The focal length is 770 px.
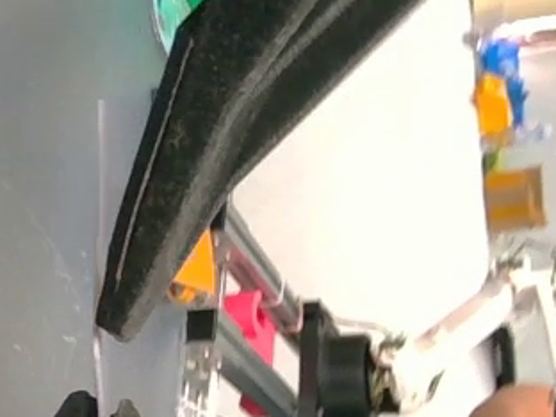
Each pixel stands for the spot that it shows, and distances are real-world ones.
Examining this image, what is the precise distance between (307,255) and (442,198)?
931 mm

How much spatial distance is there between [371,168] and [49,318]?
1499mm

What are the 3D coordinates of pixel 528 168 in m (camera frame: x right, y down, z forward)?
(0.747, -0.111, 2.605)

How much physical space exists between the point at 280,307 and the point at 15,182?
0.472m

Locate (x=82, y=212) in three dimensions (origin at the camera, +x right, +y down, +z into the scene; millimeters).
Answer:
(-130, 2, 507)

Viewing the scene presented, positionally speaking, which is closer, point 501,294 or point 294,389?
point 294,389

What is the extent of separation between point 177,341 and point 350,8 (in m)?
0.536

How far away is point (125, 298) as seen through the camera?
0.101 m

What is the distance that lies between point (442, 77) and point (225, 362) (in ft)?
6.439

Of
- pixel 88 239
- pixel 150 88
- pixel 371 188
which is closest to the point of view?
pixel 88 239

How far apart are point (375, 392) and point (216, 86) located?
33.71 inches

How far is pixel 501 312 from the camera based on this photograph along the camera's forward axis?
3.293ft

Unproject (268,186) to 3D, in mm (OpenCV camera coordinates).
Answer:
(-23, -38, 1432)

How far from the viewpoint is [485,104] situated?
103.30 inches

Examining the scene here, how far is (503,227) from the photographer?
2.558 m

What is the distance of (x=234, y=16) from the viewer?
86mm

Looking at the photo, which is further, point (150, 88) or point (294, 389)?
point (294, 389)

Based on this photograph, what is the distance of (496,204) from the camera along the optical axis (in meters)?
2.591

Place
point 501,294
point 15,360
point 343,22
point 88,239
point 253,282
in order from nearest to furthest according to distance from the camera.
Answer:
point 343,22 → point 15,360 → point 88,239 → point 253,282 → point 501,294

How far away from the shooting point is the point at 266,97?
0.121 m

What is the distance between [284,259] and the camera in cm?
144.4

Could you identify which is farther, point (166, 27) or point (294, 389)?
point (294, 389)

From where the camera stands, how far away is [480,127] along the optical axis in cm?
269.0
